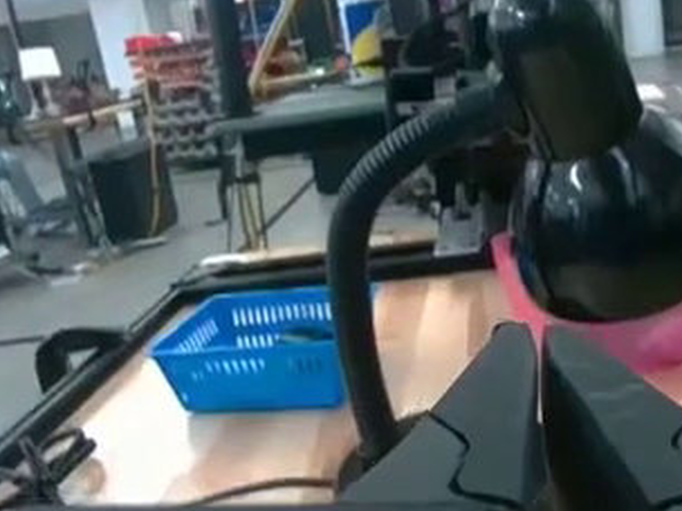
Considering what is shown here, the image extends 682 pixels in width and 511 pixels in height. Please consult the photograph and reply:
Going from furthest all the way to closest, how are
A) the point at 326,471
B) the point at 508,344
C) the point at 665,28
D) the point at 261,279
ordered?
the point at 665,28
the point at 261,279
the point at 326,471
the point at 508,344

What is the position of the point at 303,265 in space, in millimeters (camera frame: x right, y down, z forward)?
(-45, 13, 1013)

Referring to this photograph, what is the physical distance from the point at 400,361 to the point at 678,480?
0.655 m

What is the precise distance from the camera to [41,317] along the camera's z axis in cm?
344.7

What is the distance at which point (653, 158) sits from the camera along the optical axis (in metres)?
0.333

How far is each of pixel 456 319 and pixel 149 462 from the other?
328 mm

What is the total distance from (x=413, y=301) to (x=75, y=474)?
1.267ft

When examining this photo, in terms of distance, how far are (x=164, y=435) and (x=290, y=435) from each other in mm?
112

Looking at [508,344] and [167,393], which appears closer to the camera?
[508,344]

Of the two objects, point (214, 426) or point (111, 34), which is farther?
point (111, 34)

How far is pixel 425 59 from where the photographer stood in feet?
1.997

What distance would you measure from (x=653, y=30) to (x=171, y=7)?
322.5 centimetres

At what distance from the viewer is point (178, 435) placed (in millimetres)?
634

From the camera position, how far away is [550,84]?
0.330m

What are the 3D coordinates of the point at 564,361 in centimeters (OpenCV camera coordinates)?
(2.8, 1.3, 8.7)

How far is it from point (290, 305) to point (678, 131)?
47.8 cm

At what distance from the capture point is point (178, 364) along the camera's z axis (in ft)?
2.170

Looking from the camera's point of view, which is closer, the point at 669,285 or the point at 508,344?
the point at 508,344

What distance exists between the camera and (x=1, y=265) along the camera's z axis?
4.027 meters

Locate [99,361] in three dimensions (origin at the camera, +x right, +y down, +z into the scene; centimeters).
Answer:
(-23.5, 10.6, 78.3)

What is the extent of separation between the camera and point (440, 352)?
705 mm

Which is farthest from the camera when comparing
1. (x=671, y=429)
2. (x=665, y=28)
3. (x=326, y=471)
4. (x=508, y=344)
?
(x=665, y=28)

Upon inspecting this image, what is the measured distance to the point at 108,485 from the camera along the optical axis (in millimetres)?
584
